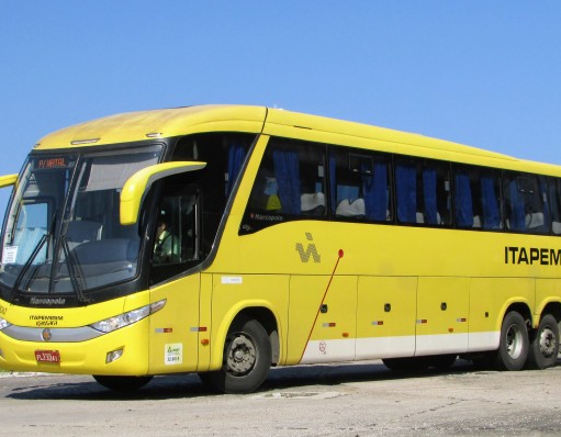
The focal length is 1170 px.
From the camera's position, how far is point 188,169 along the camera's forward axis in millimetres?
14385

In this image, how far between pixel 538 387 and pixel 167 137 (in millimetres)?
6740

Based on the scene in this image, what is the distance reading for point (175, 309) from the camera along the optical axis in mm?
14432

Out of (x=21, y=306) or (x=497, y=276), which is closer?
(x=21, y=306)

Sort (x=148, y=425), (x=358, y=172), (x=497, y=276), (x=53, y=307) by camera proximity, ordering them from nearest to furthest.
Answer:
(x=148, y=425) → (x=53, y=307) → (x=358, y=172) → (x=497, y=276)

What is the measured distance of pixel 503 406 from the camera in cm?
1373

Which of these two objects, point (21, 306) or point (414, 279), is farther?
point (414, 279)

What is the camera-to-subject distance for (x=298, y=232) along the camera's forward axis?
53.2 ft

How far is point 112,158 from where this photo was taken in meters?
14.7

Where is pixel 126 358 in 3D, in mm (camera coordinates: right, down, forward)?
(-1844, 1680, 13976)

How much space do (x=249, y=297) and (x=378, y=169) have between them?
11.5 feet

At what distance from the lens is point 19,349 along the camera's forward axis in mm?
14522

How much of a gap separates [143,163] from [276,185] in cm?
215

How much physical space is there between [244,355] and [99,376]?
206cm

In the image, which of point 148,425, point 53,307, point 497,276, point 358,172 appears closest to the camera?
point 148,425

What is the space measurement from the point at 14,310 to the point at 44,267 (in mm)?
681

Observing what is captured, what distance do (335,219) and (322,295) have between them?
1129 mm

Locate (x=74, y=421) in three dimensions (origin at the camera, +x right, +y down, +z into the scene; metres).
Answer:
(-2.17, 2.13, 12.25)

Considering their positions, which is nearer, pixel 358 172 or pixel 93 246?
pixel 93 246

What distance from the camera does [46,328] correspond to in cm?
1430

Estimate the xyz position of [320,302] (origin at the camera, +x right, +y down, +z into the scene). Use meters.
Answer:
(0.57, 1.21, 16.73)

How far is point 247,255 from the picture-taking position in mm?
15427

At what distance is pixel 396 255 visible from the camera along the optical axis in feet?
59.8
